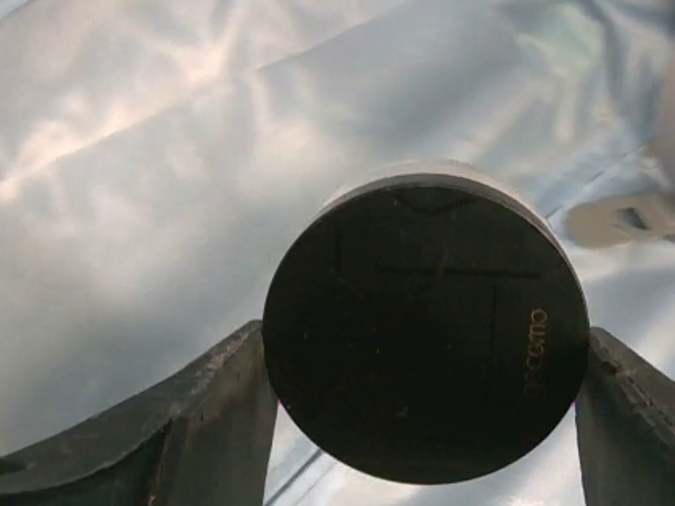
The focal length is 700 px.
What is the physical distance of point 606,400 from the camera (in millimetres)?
109

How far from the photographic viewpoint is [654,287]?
32.4cm

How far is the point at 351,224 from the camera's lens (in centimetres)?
12.6

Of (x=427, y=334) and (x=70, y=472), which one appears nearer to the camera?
(x=70, y=472)

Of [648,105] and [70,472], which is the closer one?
[70,472]

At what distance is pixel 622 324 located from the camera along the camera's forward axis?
1.052 feet

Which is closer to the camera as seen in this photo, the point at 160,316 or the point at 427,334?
the point at 427,334

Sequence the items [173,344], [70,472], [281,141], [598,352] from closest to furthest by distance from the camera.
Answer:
[70,472] < [598,352] < [173,344] < [281,141]

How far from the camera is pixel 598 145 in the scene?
1.141 feet

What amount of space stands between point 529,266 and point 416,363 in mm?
28

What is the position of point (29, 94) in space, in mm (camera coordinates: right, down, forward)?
(-115, -60, 280)

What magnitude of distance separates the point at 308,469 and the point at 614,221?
0.189 m

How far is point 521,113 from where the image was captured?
1.083 feet

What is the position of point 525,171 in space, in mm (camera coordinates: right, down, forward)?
(93, -40, 335)

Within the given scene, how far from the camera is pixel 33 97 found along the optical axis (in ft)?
0.925

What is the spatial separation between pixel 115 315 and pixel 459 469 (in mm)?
192

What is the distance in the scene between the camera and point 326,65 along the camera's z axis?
334 millimetres

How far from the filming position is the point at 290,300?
0.132m

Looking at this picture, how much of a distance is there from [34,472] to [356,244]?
67 mm

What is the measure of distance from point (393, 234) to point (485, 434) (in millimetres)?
42

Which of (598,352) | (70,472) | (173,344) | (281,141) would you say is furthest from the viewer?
(281,141)

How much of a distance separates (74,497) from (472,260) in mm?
77

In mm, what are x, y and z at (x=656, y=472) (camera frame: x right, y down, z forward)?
(41, 28, 84)
